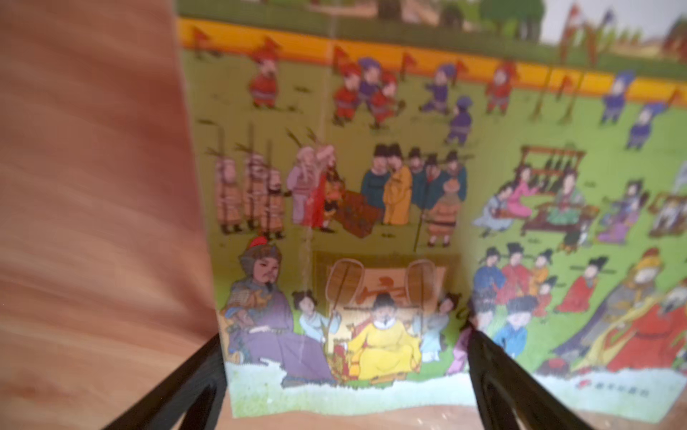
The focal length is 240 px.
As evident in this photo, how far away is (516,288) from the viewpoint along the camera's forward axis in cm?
8.5

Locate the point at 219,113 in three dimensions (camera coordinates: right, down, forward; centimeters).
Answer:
(-3.3, -2.2, 6.1)

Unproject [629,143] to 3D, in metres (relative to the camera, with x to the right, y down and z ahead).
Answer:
(0.082, -0.017, 0.070)

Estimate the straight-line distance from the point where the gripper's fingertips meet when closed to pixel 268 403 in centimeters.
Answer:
3.8

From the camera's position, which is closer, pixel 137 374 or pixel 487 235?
pixel 487 235

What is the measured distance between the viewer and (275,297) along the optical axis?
8.0 centimetres

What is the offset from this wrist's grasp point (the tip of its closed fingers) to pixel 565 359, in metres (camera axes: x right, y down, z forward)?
(0.091, 0.008, 0.006)

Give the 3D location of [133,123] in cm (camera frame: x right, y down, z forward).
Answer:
(-5.8, -2.1, 6.5)

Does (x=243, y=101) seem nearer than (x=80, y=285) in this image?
Yes

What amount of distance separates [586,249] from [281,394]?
4.78 inches

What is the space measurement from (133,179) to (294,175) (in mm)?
48

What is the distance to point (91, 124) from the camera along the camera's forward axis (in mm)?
65

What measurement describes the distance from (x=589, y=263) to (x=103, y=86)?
0.512ft

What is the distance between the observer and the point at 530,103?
6.4cm

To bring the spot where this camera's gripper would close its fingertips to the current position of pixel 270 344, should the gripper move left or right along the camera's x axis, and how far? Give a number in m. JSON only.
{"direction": "left", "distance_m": 0.027}

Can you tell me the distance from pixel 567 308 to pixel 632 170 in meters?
0.049

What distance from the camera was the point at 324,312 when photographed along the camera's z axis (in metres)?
0.082

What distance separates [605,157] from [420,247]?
0.059 metres

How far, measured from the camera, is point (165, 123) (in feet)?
0.214

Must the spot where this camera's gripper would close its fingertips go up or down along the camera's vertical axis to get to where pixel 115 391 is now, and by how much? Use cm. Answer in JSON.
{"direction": "down", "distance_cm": 2.2}

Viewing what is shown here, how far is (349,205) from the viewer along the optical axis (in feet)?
0.232

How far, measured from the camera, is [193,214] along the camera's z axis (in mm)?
75

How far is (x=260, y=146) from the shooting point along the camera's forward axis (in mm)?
64

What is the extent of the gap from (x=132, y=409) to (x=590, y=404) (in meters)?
0.179

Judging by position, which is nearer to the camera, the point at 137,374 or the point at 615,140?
the point at 615,140
